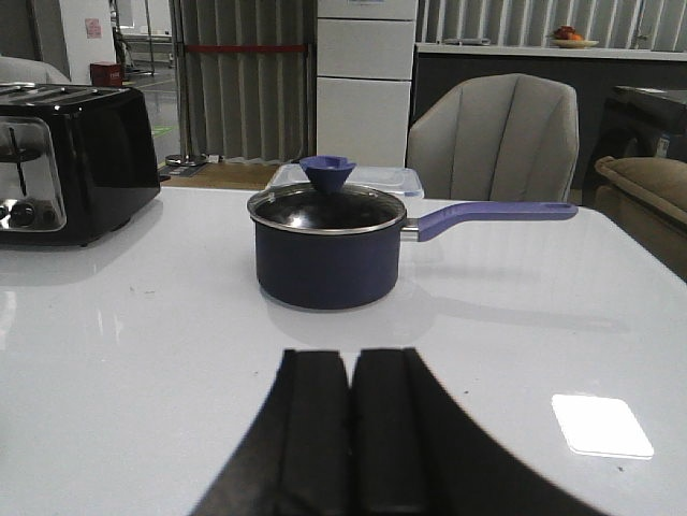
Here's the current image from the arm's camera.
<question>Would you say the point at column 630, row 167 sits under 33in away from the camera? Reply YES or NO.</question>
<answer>NO</answer>
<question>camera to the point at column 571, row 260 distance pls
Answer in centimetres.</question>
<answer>68.4cm</answer>
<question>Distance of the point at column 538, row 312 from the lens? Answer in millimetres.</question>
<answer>554mm</answer>
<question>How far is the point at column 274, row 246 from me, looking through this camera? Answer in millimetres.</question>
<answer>521mm</answer>
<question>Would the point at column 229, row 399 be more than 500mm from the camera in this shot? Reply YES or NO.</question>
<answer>NO</answer>
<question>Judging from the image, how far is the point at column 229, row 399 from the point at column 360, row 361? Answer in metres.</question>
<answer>0.328m</answer>
